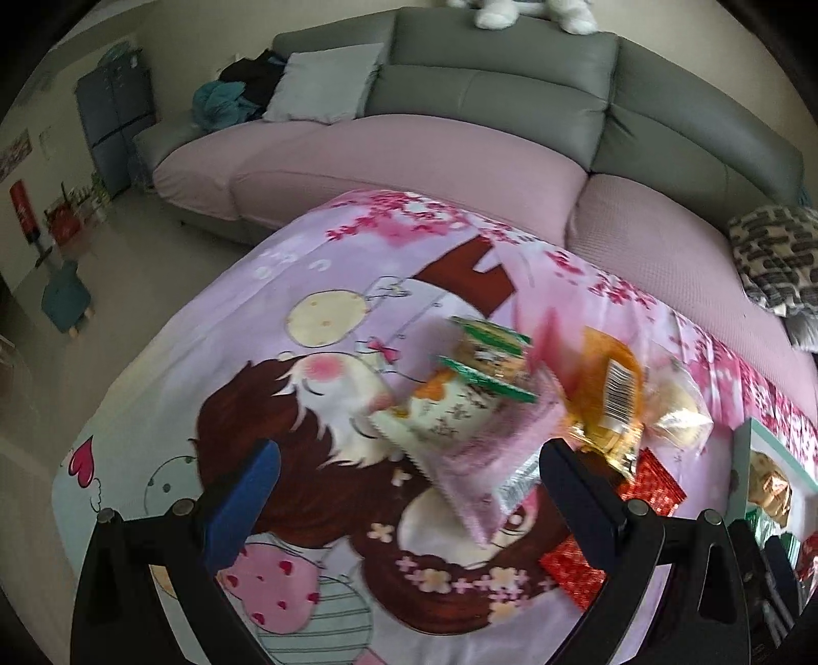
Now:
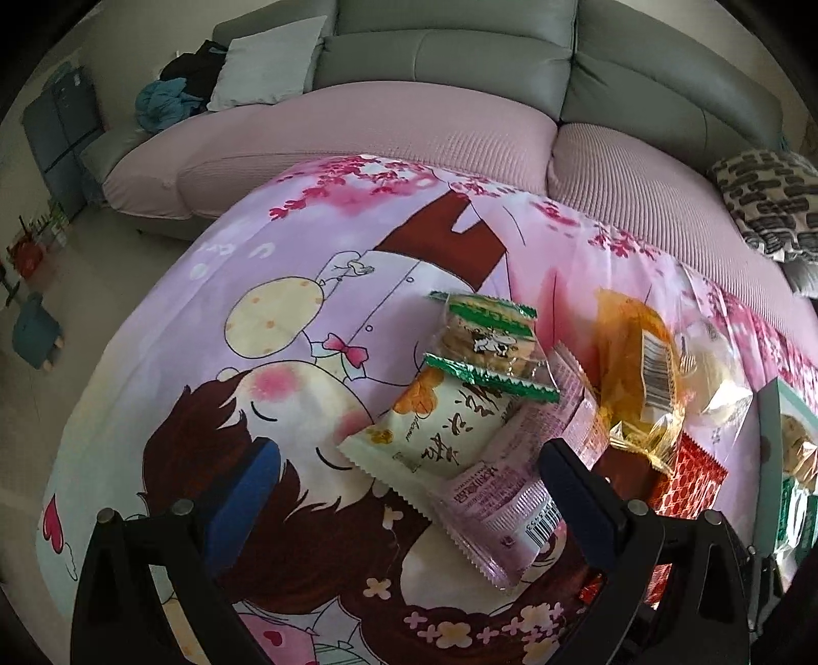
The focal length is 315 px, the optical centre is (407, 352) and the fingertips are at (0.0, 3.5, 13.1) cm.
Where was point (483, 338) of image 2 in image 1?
[483, 350]
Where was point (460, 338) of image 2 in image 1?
[468, 349]
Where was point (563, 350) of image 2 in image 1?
[545, 369]
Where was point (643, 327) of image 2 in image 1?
[613, 357]
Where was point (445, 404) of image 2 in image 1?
[452, 396]
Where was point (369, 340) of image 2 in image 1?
[401, 346]
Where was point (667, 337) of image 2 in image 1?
[634, 367]
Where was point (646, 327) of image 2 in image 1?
[617, 358]
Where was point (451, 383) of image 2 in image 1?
[458, 382]
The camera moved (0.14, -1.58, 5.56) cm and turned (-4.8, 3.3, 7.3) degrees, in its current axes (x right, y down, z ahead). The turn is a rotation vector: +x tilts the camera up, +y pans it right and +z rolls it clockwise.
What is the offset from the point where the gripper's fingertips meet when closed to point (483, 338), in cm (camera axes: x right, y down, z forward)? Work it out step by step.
Same point in image 1: (483, 350)
Lens distortion: small
Without the rotation = (483, 350) rotated by (4.8, -3.3, -7.3) degrees = (462, 315)
Disparity in y = 315 - 338 = -23 px
Pixels from centre = 315 - 352 = -37 px
Depth = (focal length * move down - pixels from centre * move ahead) / disparity = (315 * (-1.58) - (-37) * 5.56) / (-23) = (-497.7 - (-205.72)) / (-23) = -291.98 / (-23) = 12.7 cm
Right of the camera = (x - centre x) * depth / focal length = (483 - 407) * 12.7 / 315 = 3.1 cm
Down from the camera = (y - centre y) * depth / focal length = (338 - 352) * 12.7 / 315 = -0.6 cm
Offset = (right, down, depth) - fingertips = (3.1, -0.6, 12.7) - (0.0, 3.5, 13.1) = (3.1, -4.1, -0.4) cm
Would the fingertips close on that exact spot? no
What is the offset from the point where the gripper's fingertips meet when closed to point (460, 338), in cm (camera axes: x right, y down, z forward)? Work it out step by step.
Same point in image 1: (468, 349)
Lens distortion: small
Without the rotation = (468, 349) rotated by (4.8, -3.3, -7.3) degrees = (447, 316)
Disparity in y = 316 - 338 = -22 px
Pixels from centre = 316 - 352 = -36 px
Depth = (focal length * move down - pixels from centre * move ahead) / disparity = (315 * (-1.58) - (-36) * 5.56) / (-22) = (-497.7 - (-200.16)) / (-22) = -297.54 / (-22) = 13.5 cm
Right of the camera = (x - centre x) * depth / focal length = (460 - 407) * 13.5 / 315 = 2.3 cm
Down from the camera = (y - centre y) * depth / focal length = (338 - 352) * 13.5 / 315 = -0.6 cm
Offset = (right, down, depth) - fingertips = (2.3, -0.6, 13.5) - (0.0, 3.5, 13.1) = (2.3, -4.1, 0.4) cm
Would the fingertips close on that exact spot? no
